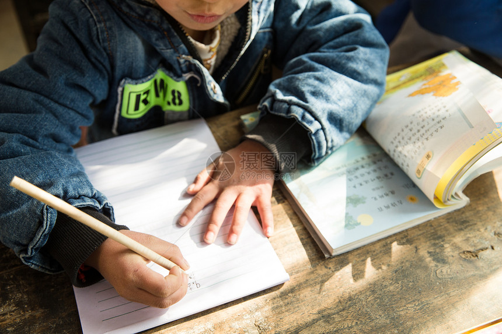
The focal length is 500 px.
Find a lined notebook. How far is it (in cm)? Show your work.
Location: (157, 212)
Endpoints: (136, 133), (199, 310)
Span in pixels = √((199 - 136)² + (310 - 133)²) = 188 px
True span ≈ 21.4 cm
Distance = focal length × true span / span in pixels = 500 × 21.4 / 188 = 56.9 cm
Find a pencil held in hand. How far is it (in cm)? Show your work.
Location: (90, 221)
Endpoints: (13, 179), (184, 272)
Span in pixels = √((184 - 13)² + (272 - 179)²) = 195 px
True span ≈ 16.4 cm
Distance = focal length × true span / span in pixels = 500 × 16.4 / 195 = 42.1 cm
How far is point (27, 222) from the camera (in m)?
0.517
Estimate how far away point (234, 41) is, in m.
0.731
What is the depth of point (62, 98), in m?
0.598
